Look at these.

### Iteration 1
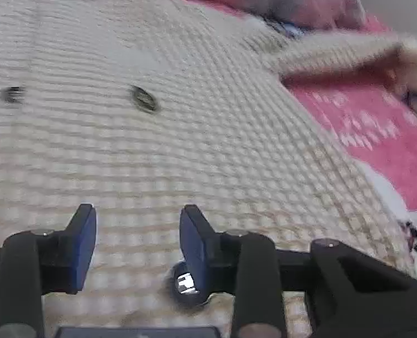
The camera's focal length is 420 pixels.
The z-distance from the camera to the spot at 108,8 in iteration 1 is 19.8 inches.
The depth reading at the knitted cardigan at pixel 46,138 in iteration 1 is 10.9 inches.

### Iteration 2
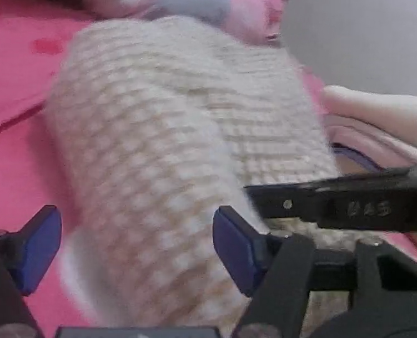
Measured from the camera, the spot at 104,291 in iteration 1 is 7.9 inches away.
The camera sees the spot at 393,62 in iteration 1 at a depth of 25.0 inches.
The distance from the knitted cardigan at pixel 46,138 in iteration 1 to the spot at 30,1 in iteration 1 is 11.8 inches.
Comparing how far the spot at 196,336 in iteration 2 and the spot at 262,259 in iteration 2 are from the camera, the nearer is the spot at 196,336 in iteration 2.
